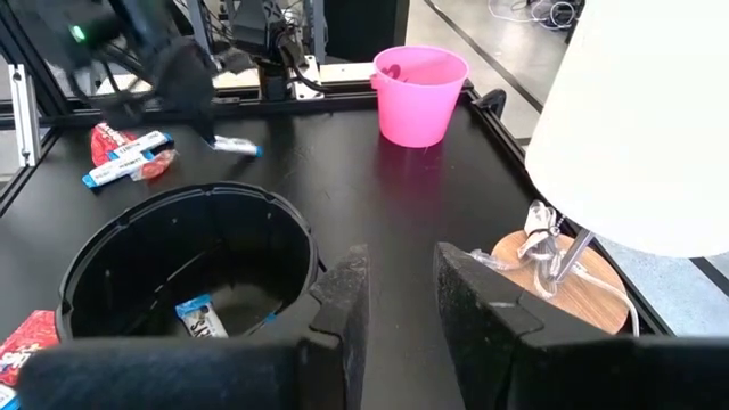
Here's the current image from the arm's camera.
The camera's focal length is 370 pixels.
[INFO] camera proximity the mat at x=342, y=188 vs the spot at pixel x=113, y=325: the spot at pixel x=113, y=325
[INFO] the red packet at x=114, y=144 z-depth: 55.4 cm
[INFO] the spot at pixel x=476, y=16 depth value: 363.9 cm
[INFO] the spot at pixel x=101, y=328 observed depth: 27.2 cm
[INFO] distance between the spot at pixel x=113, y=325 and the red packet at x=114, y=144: 36.9 cm
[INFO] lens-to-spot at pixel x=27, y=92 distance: 54.9 cm
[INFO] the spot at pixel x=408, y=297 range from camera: 40.3 cm
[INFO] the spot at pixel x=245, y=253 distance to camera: 37.6 cm
